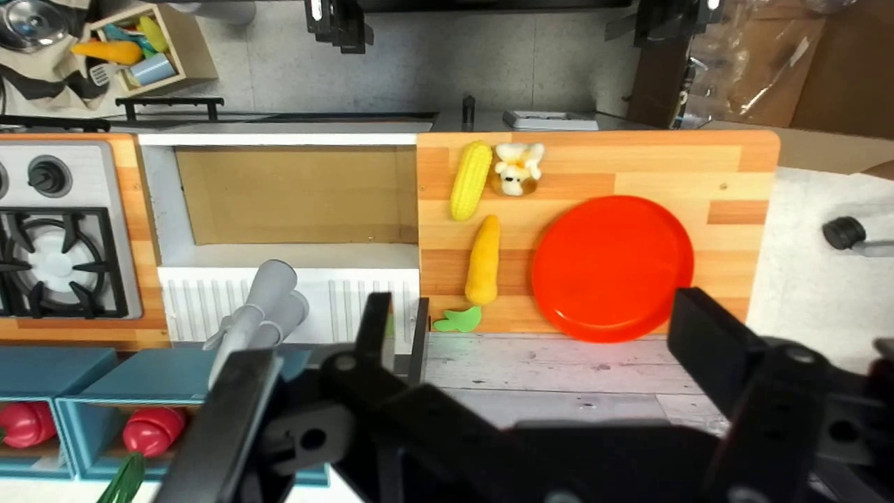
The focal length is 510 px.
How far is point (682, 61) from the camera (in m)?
0.76
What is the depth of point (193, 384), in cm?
55.9
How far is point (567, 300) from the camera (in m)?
0.62
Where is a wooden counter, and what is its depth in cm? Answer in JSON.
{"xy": [726, 168], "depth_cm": 56.9}
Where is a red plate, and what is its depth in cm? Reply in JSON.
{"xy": [614, 270], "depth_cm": 60.8}
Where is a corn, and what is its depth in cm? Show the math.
Pixel: (472, 181)
Opposite edges: (456, 220), (482, 142)
Span in the image = sqrt((482 - 456)^2 + (220 - 142)^2) = 82 px
Real span: about 9.0 cm
Distance from the camera = focal length * real span / span in the image = 510 * 9.0 / 82 = 56.0 cm
